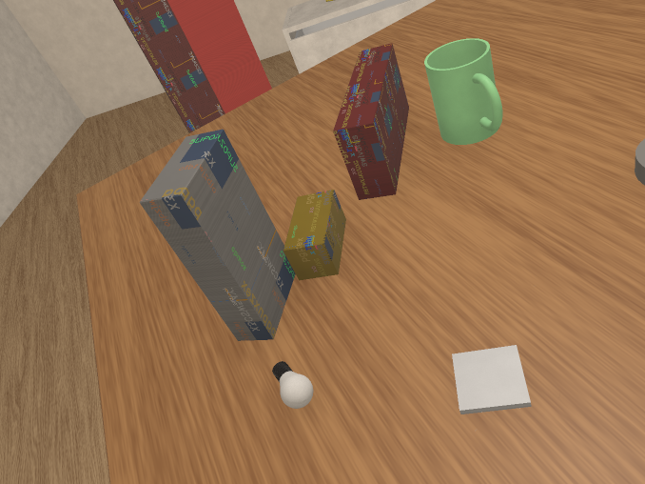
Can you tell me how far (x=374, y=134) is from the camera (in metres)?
0.519

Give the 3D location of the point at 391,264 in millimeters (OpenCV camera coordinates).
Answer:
(65, 21, 490)

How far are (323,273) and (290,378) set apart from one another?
0.430ft

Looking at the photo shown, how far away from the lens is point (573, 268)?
0.417 metres

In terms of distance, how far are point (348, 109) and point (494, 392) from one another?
32.0cm

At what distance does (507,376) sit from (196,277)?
0.249 metres

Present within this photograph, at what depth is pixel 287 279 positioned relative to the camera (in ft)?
1.667

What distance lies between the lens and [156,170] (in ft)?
2.693

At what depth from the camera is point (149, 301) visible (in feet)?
1.888

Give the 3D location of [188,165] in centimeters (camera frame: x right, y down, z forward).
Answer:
(-10.1, -5.8, 39.8)

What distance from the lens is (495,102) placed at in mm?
521

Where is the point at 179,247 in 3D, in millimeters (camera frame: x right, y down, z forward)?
(-111, 4, 408)

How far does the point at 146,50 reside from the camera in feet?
7.099

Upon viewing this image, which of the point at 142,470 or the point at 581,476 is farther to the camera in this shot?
the point at 142,470

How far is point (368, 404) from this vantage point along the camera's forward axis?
0.390m

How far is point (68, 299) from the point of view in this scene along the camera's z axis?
225.7 cm

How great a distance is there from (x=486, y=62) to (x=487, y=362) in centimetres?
32.0

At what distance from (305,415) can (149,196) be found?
0.660 feet

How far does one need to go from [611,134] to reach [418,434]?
363 mm
